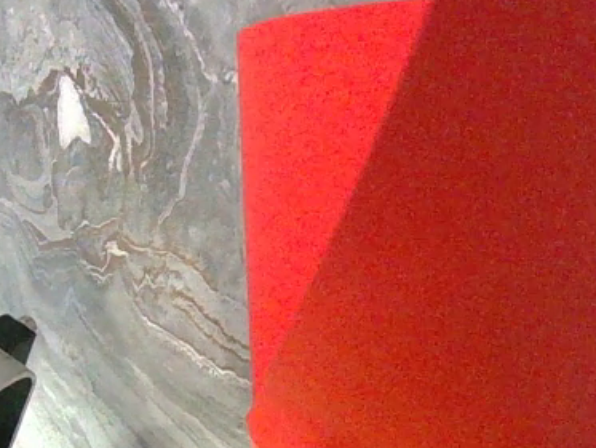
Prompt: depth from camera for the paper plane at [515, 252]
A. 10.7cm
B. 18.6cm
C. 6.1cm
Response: C. 6.1cm

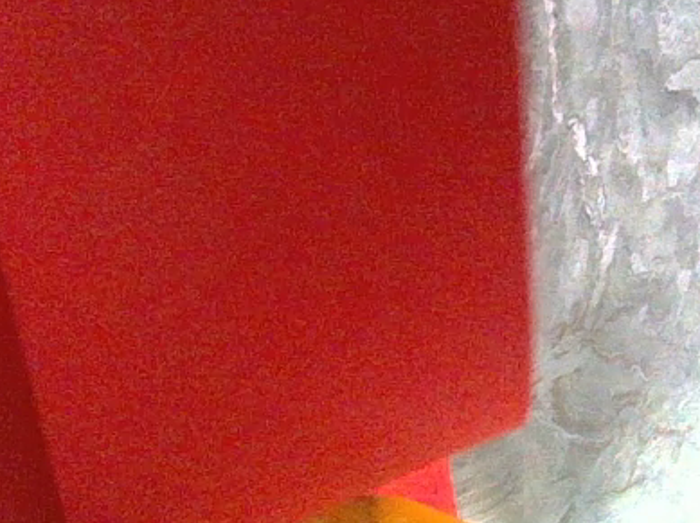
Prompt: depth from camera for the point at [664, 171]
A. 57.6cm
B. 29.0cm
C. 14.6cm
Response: C. 14.6cm

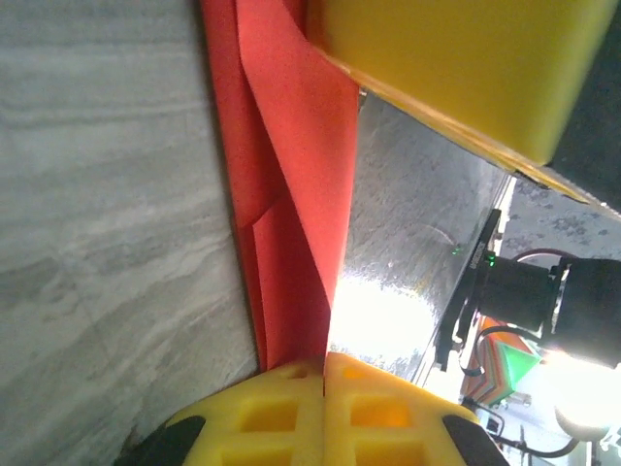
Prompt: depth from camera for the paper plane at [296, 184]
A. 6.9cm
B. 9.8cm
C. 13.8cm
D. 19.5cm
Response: A. 6.9cm

